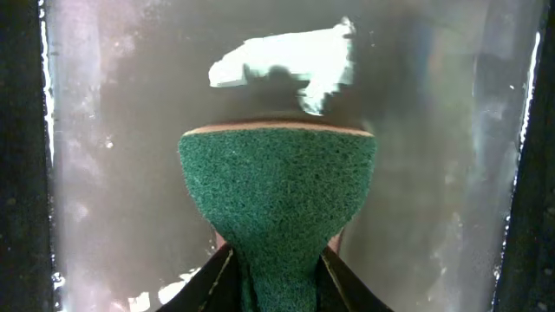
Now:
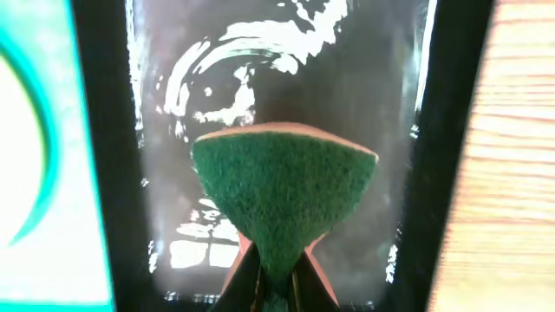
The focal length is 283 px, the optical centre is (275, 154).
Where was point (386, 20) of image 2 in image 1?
[458, 32]
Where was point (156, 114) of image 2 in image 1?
[82, 172]
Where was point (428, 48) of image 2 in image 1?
[530, 78]
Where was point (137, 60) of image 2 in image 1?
[55, 86]
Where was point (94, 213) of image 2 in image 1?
out of view
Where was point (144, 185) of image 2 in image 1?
[57, 282]
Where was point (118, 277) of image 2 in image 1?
out of view
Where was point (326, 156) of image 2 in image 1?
moved
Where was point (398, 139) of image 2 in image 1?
[476, 225]
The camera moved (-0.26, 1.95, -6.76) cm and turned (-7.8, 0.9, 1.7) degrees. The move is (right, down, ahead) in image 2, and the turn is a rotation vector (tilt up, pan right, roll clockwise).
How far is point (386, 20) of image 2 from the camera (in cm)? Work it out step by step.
In image 1: (458, 32)
Lens distortion: small
With the camera's turn undone = (458, 32) rotated by (7.8, -0.9, -1.7) degrees = (460, -21)
Parallax in x = 460 - 386 = 74 px
Pixels from centre = 460 - 275 = 185 px
Depth = (focal length * move right - pixels from centre * move ahead) / parallax = (283 * (-0.26) - 185 * (-6.76)) / 74 = (-73.58 - (-1250.6)) / 74 = 1177.02 / 74 = 15.9 cm
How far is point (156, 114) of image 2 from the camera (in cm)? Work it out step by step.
In image 1: (82, 172)
Lens distortion: small
With the camera's turn undone = (82, 172) rotated by (7.8, -0.9, -1.7) degrees = (76, 139)
Parallax in x = 76 - 156 = -80 px
Pixels from centre = 76 - 275 = -199 px
Depth = (focal length * move right - pixels from centre * move ahead) / parallax = (283 * (-0.26) - (-199) * (-6.76)) / (-80) = (-73.58 - 1345.24) / (-80) = -1418.82 / (-80) = 17.7 cm
